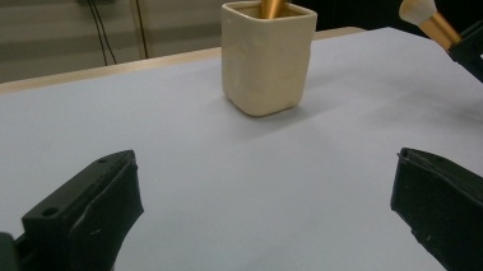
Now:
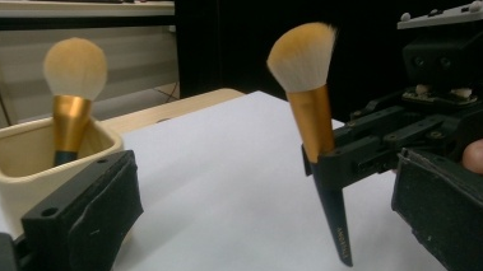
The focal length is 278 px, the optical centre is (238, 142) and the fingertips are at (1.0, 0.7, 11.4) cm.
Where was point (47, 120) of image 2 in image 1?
[254, 2]
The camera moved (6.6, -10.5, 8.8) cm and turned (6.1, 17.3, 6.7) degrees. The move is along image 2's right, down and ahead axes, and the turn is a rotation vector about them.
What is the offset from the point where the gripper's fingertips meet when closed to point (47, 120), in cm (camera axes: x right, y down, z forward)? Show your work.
Same point in image 1: (254, 2)
Lens distortion: small
Corrected for the turn = (254, 2) rotated by (-6.1, -17.3, -6.7) degrees = (155, 37)
Shift in x = 155 - 47 = 108 px
Pixels from centre = 155 - 238 = -83 px
Depth = (focal length * move right - pixels from centre * move ahead) / shift = (278 * 6.6 - (-83) * 8.8) / 108 = (1834.8 - (-730.4)) / 108 = 2565.2 / 108 = 23.8 cm
Right of the camera ≈ -16.6 cm
Down from the camera ≈ -1.9 cm
From the fingertips = (right, down, depth) - fingertips = (-16.6, -1.9, 23.8) - (1.0, 0.7, 11.4) = (-17.6, -2.6, 12.4) cm
Is that point where the fingertips would close? no
